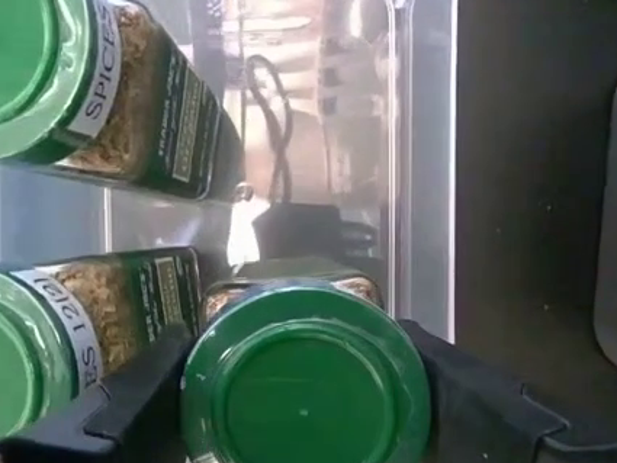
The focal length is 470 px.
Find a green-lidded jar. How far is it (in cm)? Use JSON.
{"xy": [305, 399], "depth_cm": 7.6}
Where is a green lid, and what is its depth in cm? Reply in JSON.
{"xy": [202, 407], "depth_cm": 7.8}
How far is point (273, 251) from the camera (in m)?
0.186
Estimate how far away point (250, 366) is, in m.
0.077
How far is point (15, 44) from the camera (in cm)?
7.7
